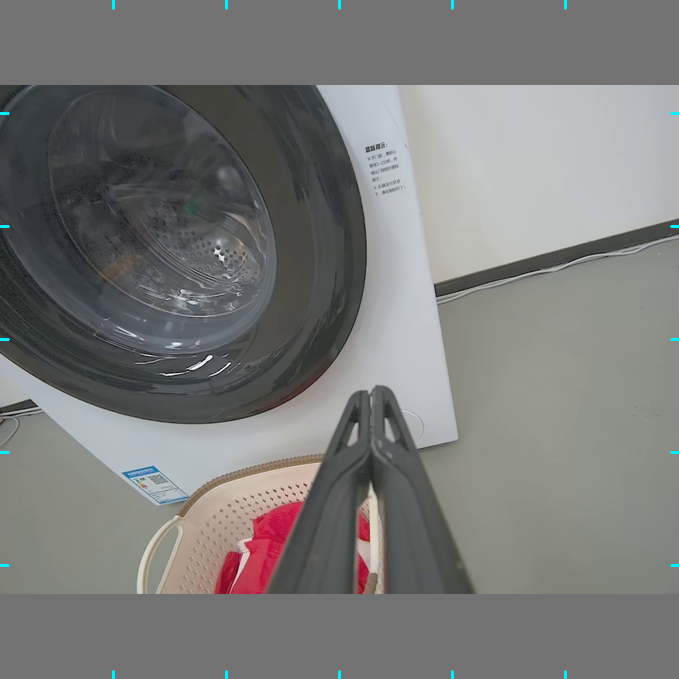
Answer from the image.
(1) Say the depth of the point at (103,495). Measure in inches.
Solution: Around 31.0 inches.
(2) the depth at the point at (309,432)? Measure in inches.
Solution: Around 21.9 inches.
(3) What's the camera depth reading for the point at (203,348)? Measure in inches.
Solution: Around 19.1 inches.
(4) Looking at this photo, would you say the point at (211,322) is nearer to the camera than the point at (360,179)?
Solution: No.
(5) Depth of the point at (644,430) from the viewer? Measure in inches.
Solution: Around 18.8 inches.
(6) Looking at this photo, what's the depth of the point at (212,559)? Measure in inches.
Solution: Around 19.8 inches.
